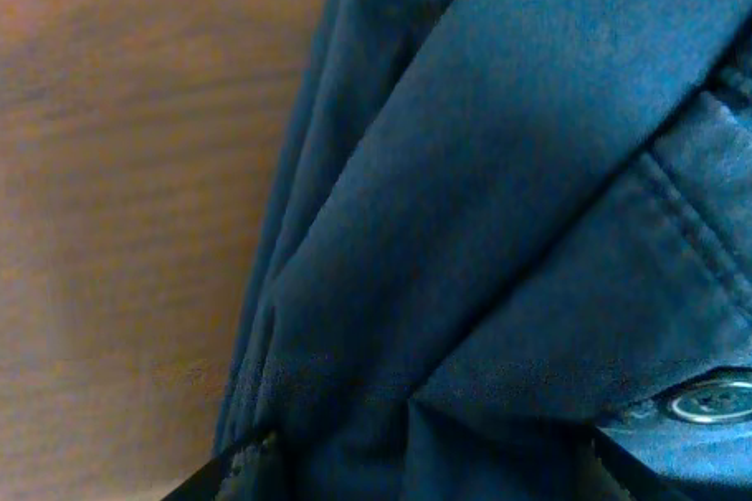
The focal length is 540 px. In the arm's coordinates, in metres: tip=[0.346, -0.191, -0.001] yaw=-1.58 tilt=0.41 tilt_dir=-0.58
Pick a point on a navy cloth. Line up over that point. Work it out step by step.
Navy cloth: at (609, 199)
Spot straight below the gripper: (415, 450)
Offset right in the picture ~ 0.033 m
Offset up in the picture ~ 0.044 m
Picture right, in the arm's axes = (cos(yaw), sin(yaw)) = (cos(-1.58), sin(-1.58)) = (-0.009, -1.000)
Picture up, in the arm's axes = (-sin(yaw), cos(yaw)) = (1.000, -0.009)
Move = offset right * picture right + offset up * picture up = 0.033 * (-0.009, -1.000) + 0.044 * (1.000, -0.009) = (0.044, -0.033) m
Target = tip + move = (0.346, -0.191) + (0.044, -0.033) = (0.390, -0.224) m
Distance to move = sqrt(0.044**2 + (-0.033)**2) = 0.055 m
Lined up before the move (within 0.02 m)? 0.055 >= 0.02, so no
